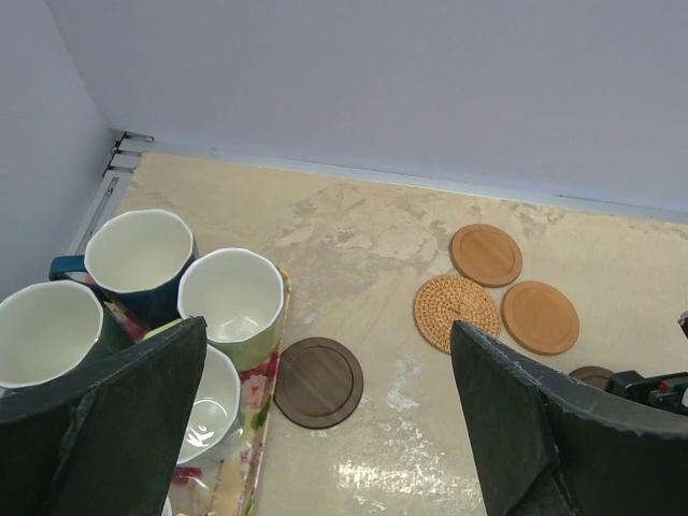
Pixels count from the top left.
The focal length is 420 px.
What's the depth to the dark coaster at pixel (318, 391)? Reply in plain English. Somewhere near 40.6 cm.
Estimate the dark coaster at pixel (318, 391)'s real width, not how big it looks in the image. Reply in plain English. Approximately 8.2 cm.
The tan coaster at pixel (486, 255) — how wide is it in reality? Reply in plain English. I'd put it at 9.0 cm.
Tell me which of the dark blue cup at pixel (137, 257) and the woven coaster at pixel (449, 298) is more distant from the lens. Reply in plain English. Farther: the woven coaster
